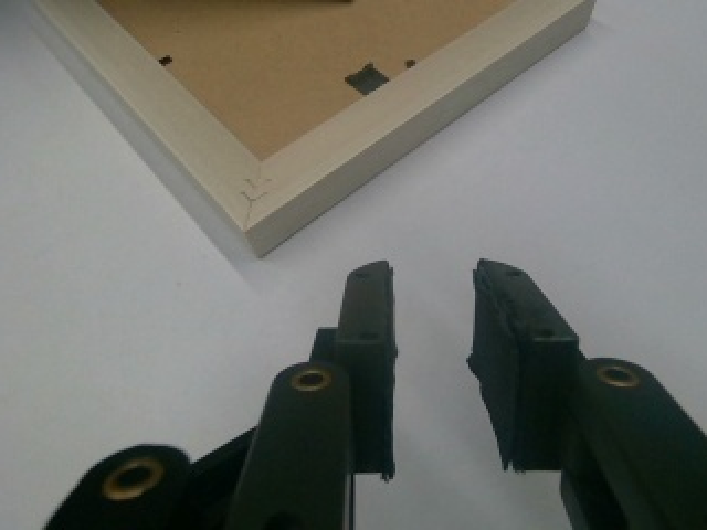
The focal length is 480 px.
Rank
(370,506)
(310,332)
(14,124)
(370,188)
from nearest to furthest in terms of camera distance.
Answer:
(370,506), (310,332), (370,188), (14,124)

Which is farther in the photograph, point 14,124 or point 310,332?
point 14,124

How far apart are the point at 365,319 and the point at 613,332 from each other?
4.51 inches

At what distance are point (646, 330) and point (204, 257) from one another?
160mm

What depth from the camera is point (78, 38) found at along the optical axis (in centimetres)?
23.5

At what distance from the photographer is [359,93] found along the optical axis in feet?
0.667

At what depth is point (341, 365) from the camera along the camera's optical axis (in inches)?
2.90

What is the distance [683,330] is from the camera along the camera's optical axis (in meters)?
0.153

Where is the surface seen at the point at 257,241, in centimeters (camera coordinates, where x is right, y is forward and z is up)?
(-3.4, 17.5, 0.8)

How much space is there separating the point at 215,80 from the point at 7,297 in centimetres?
11.8

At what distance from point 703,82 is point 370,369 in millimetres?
232

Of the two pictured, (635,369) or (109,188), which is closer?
(635,369)

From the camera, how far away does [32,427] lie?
16.1cm

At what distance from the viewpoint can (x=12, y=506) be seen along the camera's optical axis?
14.9 cm

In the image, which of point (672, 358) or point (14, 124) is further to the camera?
point (14, 124)

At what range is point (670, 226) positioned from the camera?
0.568 ft

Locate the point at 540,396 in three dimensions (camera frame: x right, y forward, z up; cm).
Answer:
(2.9, 7.2, -2.0)

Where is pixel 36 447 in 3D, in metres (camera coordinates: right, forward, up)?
(-0.098, 0.158, -0.057)

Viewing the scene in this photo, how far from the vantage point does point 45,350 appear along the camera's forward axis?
0.174 metres

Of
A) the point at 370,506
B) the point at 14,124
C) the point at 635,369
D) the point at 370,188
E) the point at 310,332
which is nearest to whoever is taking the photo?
the point at 635,369

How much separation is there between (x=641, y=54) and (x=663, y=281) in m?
0.127

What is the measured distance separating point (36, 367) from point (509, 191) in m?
0.182

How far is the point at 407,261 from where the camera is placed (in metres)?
0.177
